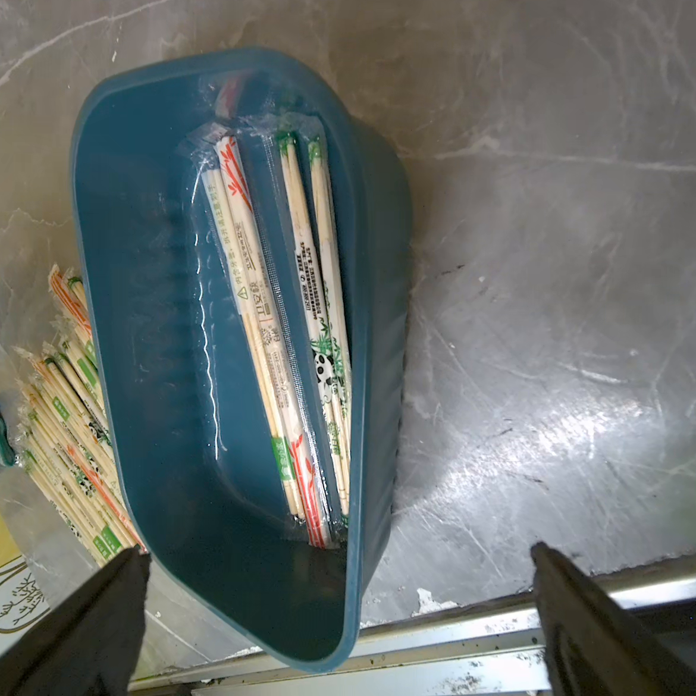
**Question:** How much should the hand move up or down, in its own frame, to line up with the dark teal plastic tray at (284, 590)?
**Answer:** Go 13.1cm down.

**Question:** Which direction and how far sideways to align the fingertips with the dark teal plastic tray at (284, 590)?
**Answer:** Something like 2.4cm left.

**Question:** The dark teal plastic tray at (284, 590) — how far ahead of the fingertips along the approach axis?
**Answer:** Estimated 8.1cm.

